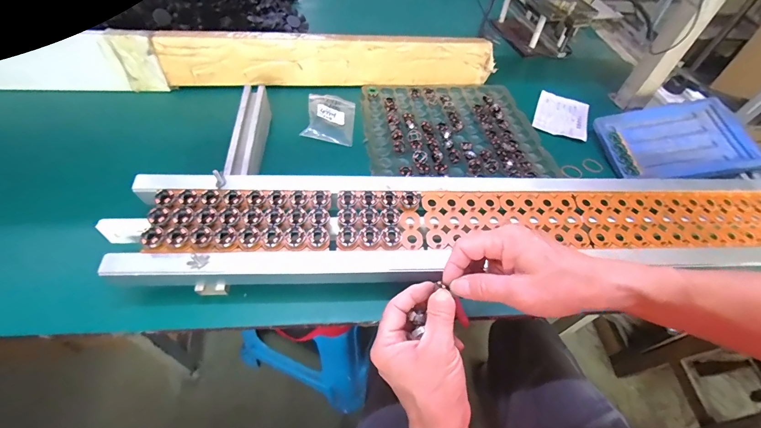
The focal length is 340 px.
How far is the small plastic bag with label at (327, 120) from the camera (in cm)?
62.0
